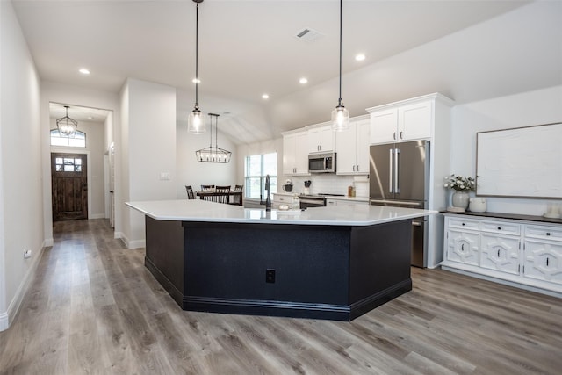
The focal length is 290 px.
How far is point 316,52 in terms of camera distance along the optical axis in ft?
12.0

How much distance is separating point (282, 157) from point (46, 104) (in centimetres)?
480

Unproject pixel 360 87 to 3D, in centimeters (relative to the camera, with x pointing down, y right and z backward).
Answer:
(-158, 126, -456)

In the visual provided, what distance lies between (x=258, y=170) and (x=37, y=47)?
224 inches

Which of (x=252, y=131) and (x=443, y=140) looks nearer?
(x=443, y=140)

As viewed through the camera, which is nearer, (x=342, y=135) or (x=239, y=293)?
(x=239, y=293)

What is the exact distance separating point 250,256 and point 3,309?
194 cm

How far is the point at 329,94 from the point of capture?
504cm

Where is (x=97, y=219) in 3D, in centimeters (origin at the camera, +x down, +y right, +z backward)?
(89, -514, -809)

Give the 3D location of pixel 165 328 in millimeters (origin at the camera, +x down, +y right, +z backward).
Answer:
(1111, -907, -2266)

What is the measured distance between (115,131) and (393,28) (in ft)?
16.7

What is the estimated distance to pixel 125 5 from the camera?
271 cm

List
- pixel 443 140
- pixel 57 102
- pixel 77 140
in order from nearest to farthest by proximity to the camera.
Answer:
pixel 443 140, pixel 57 102, pixel 77 140

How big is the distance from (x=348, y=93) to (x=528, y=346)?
3.89 meters

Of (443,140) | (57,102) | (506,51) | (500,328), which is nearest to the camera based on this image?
(500,328)

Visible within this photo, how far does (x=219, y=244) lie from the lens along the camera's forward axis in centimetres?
255

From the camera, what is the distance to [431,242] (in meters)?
3.87

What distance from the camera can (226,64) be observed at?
4.07 m

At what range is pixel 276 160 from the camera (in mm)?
7723

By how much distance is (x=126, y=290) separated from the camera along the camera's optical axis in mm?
3053

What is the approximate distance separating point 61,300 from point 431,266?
14.1 feet

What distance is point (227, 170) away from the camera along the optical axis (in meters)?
9.47
